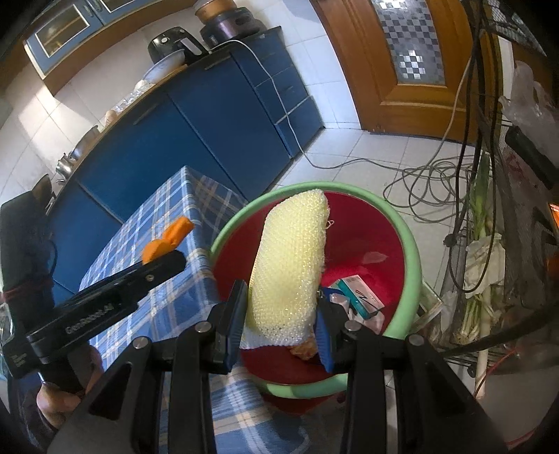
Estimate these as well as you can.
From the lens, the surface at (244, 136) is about 95 centimetres away.
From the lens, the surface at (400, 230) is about 17 centimetres away.
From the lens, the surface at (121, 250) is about 40 centimetres away.
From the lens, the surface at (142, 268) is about 13 centimetres away.
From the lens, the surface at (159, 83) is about 58 centimetres away.
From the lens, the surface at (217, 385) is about 14 centimetres away.
